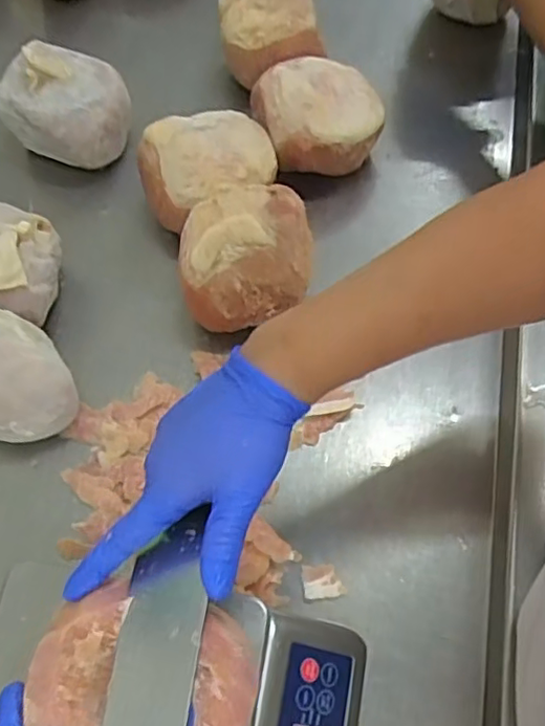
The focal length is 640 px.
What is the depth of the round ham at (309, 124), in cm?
68.8
